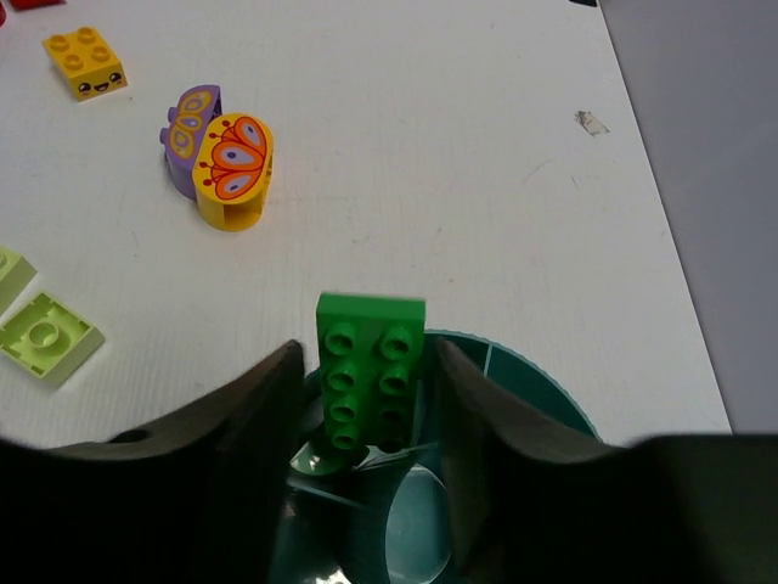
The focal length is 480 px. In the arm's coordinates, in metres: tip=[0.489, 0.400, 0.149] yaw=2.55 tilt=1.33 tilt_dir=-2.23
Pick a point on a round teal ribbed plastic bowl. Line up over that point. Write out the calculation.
Round teal ribbed plastic bowl: pixel (362, 538)
Spot straight below the gripper: (369, 352)
Offset right in the picture ≈ 0.007 m
Offset up in the picture ≈ -0.054 m
Picture right, in the arm's axes = (cos(yaw), sin(yaw)) = (cos(2.55), sin(2.55)) = (-0.830, 0.558)
Picture up, in the arm's axes = (-sin(yaw), cos(yaw)) = (-0.558, -0.830)
Move = offset right * picture right + offset up * picture up = 0.007 * (-0.830, 0.558) + (-0.054) * (-0.558, -0.830) = (0.024, 0.049) m
Target = tip + move = (0.489, 0.400) + (0.024, 0.049) = (0.513, 0.449) m
Length of the move = sqrt(0.024^2 + 0.049^2) = 0.055 m
Lined up before the move (within 0.02 m)? 0.055 >= 0.02, so no
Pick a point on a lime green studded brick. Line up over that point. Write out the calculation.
Lime green studded brick: pixel (46, 337)
Spot straight below the gripper: (369, 352)
Offset right in the picture ≈ -0.129 m
Offset up in the picture ≈ 0.028 m
Picture right, in the arm's axes = (cos(yaw), sin(yaw)) = (cos(2.55), sin(2.55)) = (-0.830, 0.558)
Picture up, in the arm's axes = (-sin(yaw), cos(yaw)) = (-0.558, -0.830)
Move = offset right * picture right + offset up * picture up = -0.129 * (-0.830, 0.558) + 0.028 * (-0.558, -0.830) = (0.091, -0.095) m
Target = tip + move = (0.489, 0.400) + (0.091, -0.095) = (0.580, 0.305) m
Length of the move = sqrt(0.091^2 + (-0.095)^2) = 0.132 m
Lined up before the move (within 0.02 m)? 0.132 >= 0.02, so no
